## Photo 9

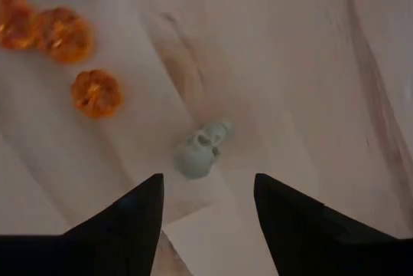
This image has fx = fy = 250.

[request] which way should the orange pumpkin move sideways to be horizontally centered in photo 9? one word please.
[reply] right
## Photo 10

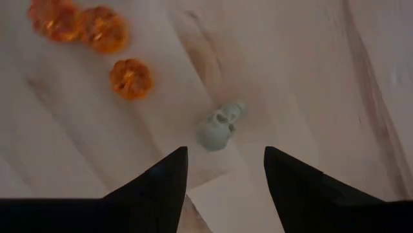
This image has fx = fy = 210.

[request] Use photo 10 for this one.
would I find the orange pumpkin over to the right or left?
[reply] left
